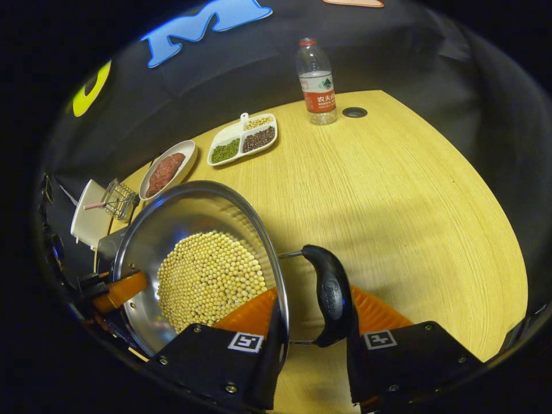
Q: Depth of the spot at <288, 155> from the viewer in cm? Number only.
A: 29.9
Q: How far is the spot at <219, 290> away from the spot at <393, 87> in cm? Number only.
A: 62.7
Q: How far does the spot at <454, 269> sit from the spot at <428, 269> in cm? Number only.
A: 3.5
